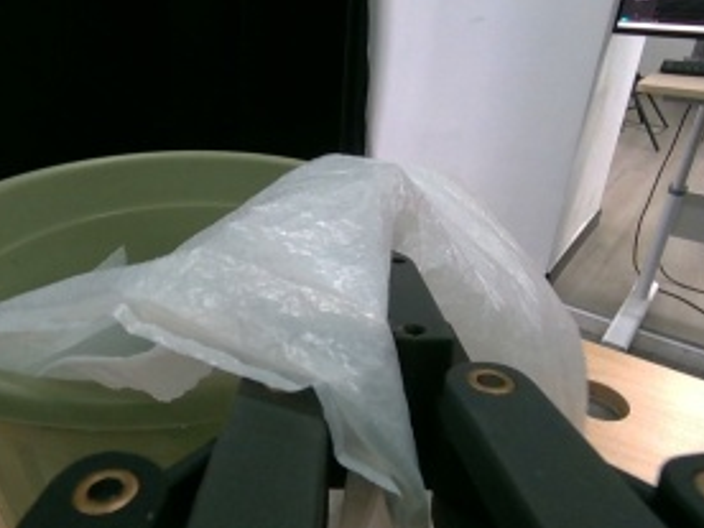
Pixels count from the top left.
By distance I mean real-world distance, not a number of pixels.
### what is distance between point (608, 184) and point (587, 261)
I'd say 1.0 m.

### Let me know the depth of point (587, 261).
It's about 2.1 m away.

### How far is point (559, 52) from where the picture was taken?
I'd say 1.6 m.

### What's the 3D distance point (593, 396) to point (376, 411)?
Straight line: 0.4 m.

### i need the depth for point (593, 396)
0.5 m, roughly.

